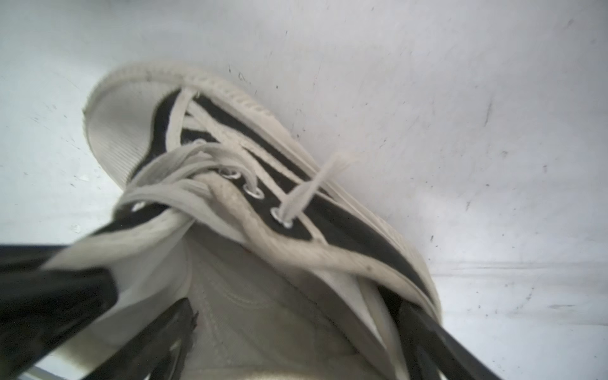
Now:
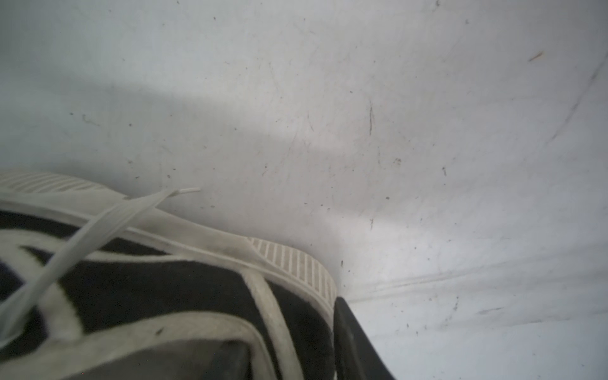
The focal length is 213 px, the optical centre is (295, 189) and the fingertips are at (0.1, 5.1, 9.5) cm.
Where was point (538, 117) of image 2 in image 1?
out of view
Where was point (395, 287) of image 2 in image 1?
[476, 268]
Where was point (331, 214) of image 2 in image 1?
[432, 191]
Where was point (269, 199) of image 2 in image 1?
[380, 169]
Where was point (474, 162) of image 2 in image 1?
[574, 164]
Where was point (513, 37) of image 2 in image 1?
out of view
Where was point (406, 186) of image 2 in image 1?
[506, 177]
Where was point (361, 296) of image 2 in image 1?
[443, 271]
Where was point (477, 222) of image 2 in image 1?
[566, 220]
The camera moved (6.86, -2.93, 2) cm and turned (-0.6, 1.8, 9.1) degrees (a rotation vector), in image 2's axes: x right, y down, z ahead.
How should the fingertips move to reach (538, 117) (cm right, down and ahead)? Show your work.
Same point in image 1: out of view, so can't triangulate
Estimated depth ~ 11.7 cm
Right of the camera ~ 13.4 cm
Down from the camera ~ -3.7 cm
Offset = (right, down, depth) - fingertips = (13.4, -3.7, 11.7) - (0.1, 5.1, 9.5) = (13.3, -8.8, 2.2) cm
If I closed now, would that point be between the fingertips? no
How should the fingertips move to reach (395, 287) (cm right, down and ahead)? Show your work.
Same point in image 1: (476, 268)
Lens distortion: small
Corrected for the turn = (476, 268) rotated by (0.6, -1.8, -9.1) degrees = (474, 235)
Shift in x = 474 - 395 = 79 px
Pixels from centre = 474 - 295 = 179 px
Depth = (focal length * move right - pixels from centre * move ahead) / shift = (213 * 6.86 - 179 * 2) / 79 = (1461.18 - 358) / 79 = 1103.18 / 79 = 14.0 cm
Right of the camera ~ 6.6 cm
Down from the camera ~ 5.9 cm
Offset = (right, down, depth) - fingertips = (6.6, 5.9, 14.0) - (0.1, 5.1, 9.5) = (6.5, 0.8, 4.5) cm
If I closed now, would that point be between the fingertips? no
